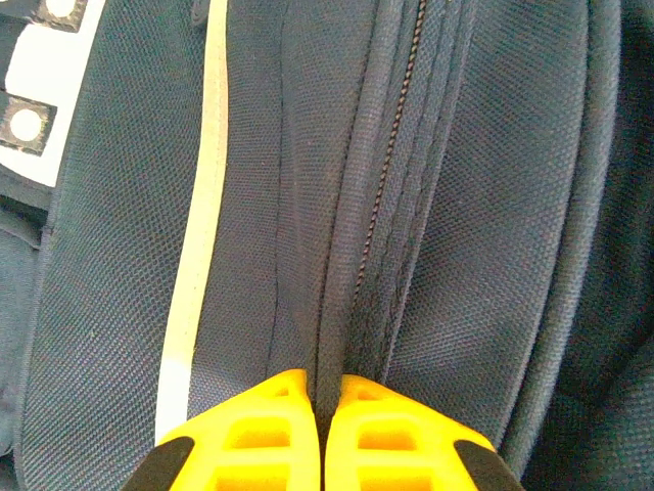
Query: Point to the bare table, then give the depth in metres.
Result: I can't tell, because I don't see any bare table.
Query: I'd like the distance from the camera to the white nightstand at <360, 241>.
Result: I'd need a view that shows the white nightstand, and this one doesn't.
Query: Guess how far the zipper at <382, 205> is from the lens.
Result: 0.072 m.
